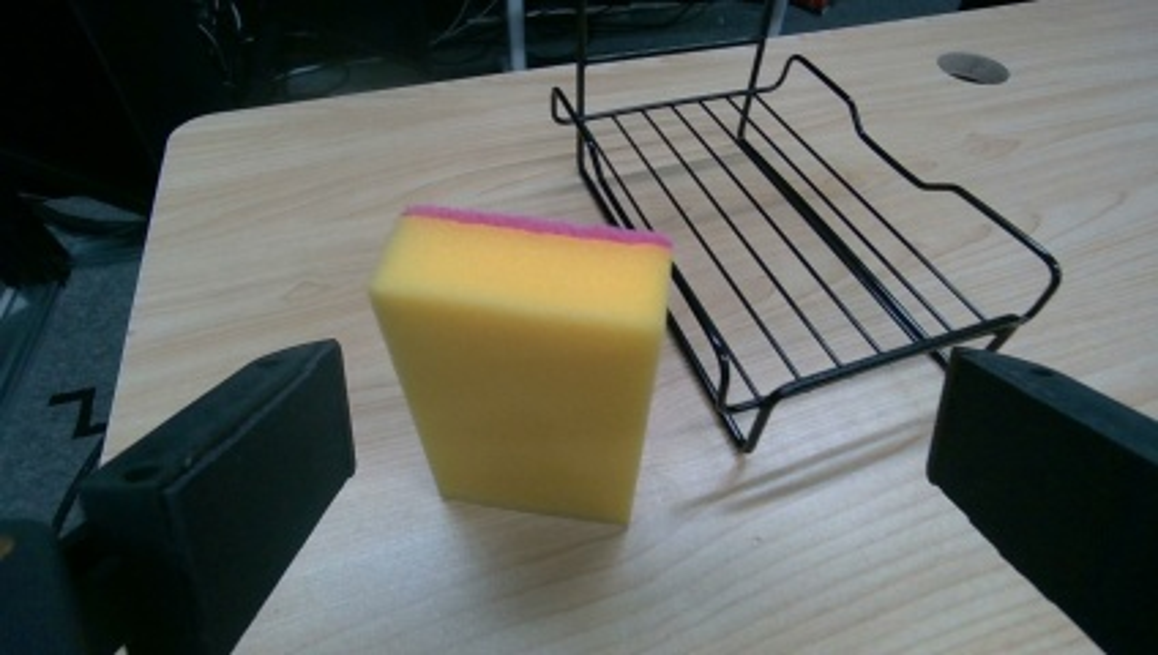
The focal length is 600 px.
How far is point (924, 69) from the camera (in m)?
0.437
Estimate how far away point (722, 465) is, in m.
0.226
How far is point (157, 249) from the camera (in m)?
0.297
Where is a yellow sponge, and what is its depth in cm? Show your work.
Position in the image: (528, 361)
Edge pixels: (389, 345), (654, 381)
Size in the image = √((654 − 389)² + (381 − 345)²) = 267 px
True size ≈ 6.6 cm
Depth = focal length × true size ÷ size in the image = 600 × 6.6 ÷ 267 = 14.8 cm
